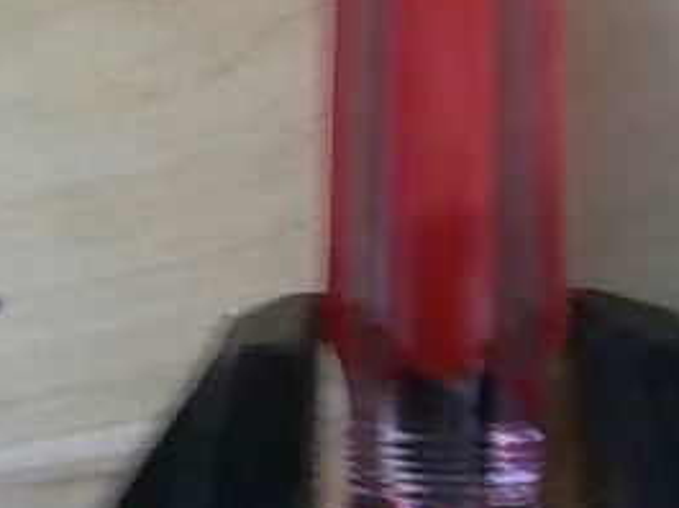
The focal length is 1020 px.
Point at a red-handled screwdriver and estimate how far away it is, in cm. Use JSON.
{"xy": [439, 83], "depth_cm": 10.3}
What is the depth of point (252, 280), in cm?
12.0
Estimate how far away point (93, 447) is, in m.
0.121
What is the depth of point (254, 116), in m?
0.122
